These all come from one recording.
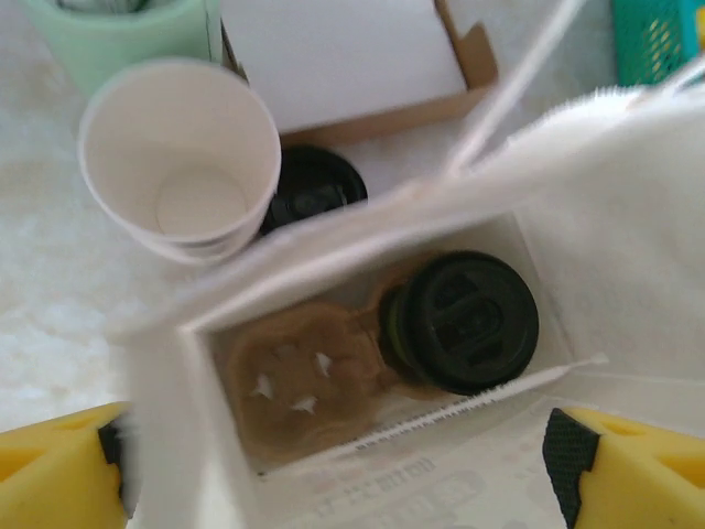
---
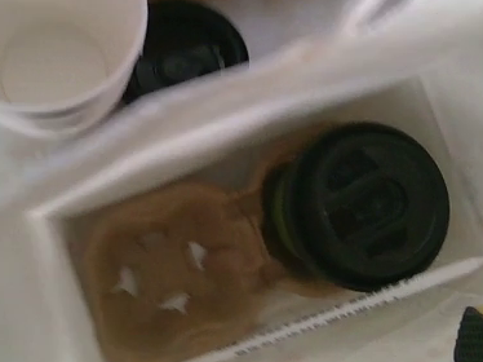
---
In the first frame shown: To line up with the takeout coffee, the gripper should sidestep right.
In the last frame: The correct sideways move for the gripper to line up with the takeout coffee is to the right.
